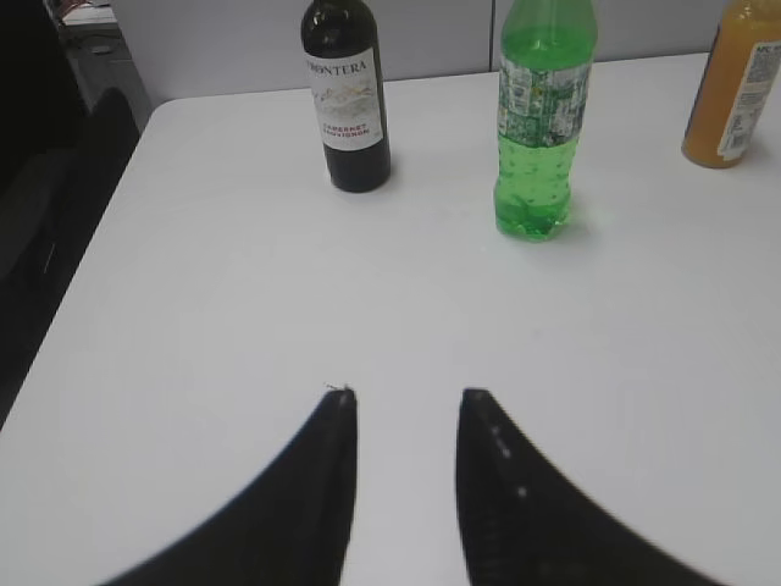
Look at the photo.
<question>To push the sprite off the nearer of the photo's left and right edges, which side of it do I poke, right or left?</question>
<answer>Left.</answer>
<question>Poking the sprite so it moves toward the image's vertical centre line: right or left side?</question>
<answer>Right.</answer>
